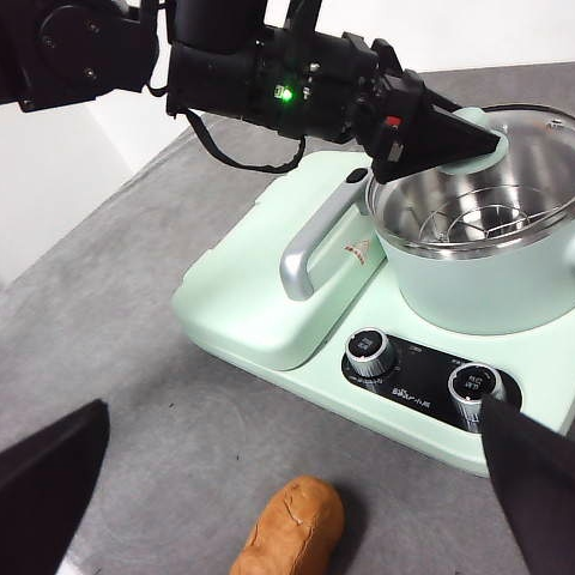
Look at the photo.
If a plate must go to the right of both the potato at [296, 533] and the lid at [479, 206] in the image, which one must it go beside, the potato at [296, 533] or the lid at [479, 206]?
=> the lid
Were the pot at [495, 244] exchanged with an item placed at the very middle of the picture, in which direction, left or right, would the item be carried?
=> right
If objects are stored in an array ordered by image column, with index 0 at the left, which gets index 0: the potato at [296, 533] or the lid at [479, 206]?
=> the potato
